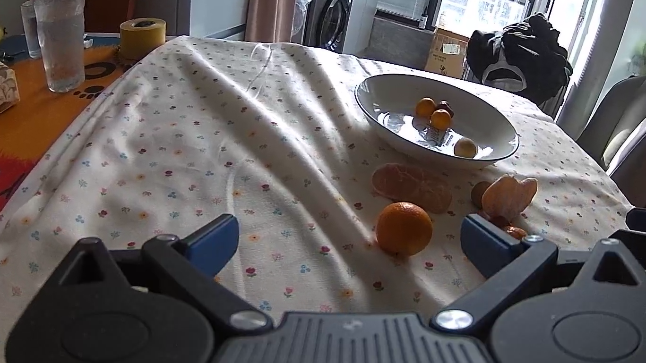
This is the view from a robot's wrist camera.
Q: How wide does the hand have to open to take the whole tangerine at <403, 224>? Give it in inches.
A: About 1.6 in.
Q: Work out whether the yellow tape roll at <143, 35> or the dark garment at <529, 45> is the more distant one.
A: It would be the dark garment.
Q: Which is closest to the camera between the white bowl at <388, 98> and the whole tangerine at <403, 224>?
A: That's the whole tangerine.
